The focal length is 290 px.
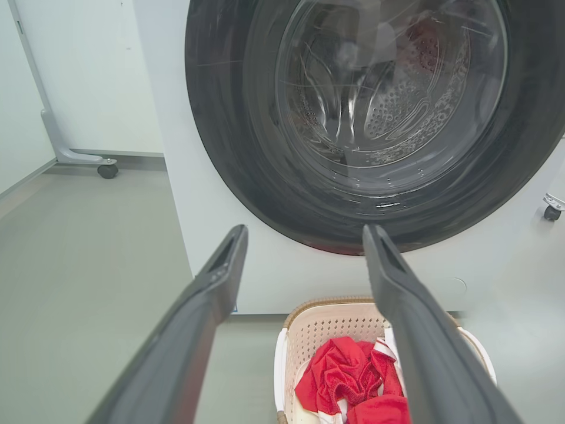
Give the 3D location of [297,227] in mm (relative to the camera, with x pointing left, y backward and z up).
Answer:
(-24, -443, -24)

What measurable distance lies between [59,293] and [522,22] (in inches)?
36.59

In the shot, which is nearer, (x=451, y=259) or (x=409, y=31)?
(x=409, y=31)

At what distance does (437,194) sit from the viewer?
427 millimetres

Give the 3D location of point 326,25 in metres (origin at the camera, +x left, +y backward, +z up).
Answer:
(-0.053, -0.338, 0.219)

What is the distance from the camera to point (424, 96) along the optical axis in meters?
0.40

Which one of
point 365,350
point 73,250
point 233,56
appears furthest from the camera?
point 73,250

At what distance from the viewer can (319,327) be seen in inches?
18.62

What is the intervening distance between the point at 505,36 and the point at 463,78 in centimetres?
6.2

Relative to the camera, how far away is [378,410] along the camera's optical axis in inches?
14.83

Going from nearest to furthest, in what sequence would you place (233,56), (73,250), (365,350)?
1. (233,56)
2. (365,350)
3. (73,250)

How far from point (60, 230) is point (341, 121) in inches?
32.04

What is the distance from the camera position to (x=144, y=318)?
0.61 m

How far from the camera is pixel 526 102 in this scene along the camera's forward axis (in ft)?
1.14

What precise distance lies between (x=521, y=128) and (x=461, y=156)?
8.1 cm

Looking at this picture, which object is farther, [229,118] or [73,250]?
[73,250]

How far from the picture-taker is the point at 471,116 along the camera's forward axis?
1.283 ft

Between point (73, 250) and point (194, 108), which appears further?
point (73, 250)

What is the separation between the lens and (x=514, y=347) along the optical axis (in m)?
0.60

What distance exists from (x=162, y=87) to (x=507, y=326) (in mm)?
888

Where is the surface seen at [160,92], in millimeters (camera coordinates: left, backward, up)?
(150, -370, 148)

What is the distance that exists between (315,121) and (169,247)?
1.850ft

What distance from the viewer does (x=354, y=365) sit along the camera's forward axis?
44.5cm
